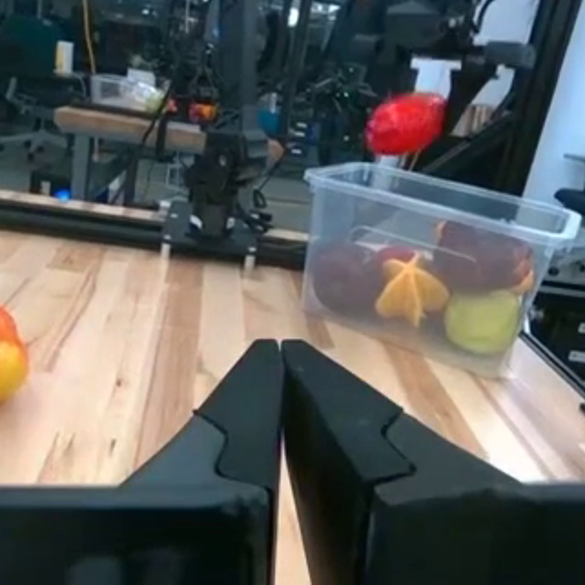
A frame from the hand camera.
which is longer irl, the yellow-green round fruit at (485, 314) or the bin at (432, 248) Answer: the bin
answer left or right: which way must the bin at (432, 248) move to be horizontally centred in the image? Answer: left
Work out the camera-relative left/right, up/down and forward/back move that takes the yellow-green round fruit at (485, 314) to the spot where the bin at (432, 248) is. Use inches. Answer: left 1.9 in / up 2.4 in / forward 0.2 in
